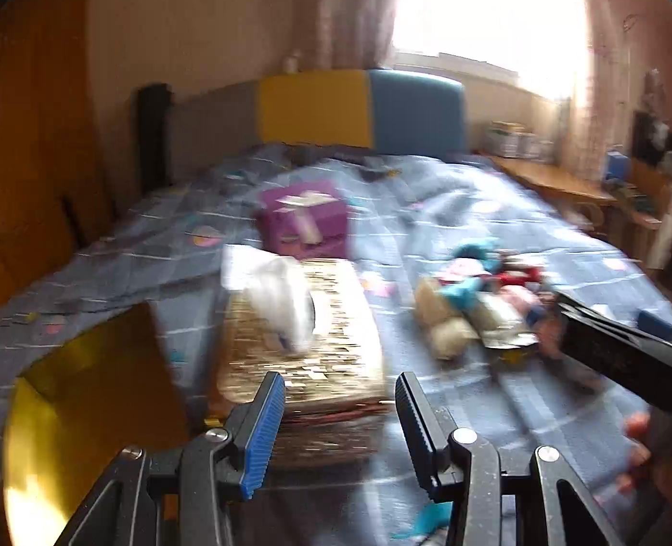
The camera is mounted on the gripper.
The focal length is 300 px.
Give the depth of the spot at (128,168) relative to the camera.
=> 44.9 inches
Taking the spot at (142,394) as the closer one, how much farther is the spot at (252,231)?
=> 12.0 inches
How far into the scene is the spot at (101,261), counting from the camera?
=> 21.1 inches
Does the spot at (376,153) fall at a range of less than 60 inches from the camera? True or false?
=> true
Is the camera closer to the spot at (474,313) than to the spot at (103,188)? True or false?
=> true
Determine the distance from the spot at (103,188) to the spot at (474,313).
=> 62.8 inches
